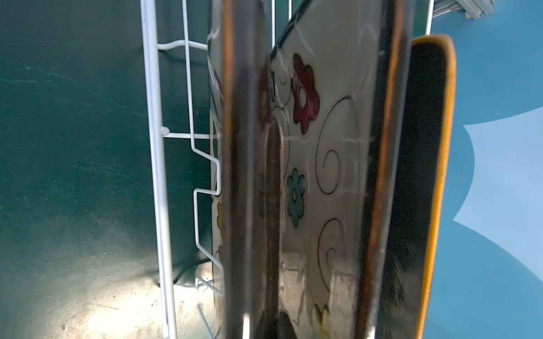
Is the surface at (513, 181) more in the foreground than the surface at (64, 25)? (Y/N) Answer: N.
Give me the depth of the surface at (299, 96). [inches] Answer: 5.6
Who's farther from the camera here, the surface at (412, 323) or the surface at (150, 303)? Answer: surface at (150, 303)
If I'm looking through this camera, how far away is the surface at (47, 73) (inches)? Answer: 6.6
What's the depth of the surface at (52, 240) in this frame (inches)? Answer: 6.8
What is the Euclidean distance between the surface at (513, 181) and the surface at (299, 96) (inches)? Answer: 25.0
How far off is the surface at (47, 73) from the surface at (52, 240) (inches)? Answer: 4.8
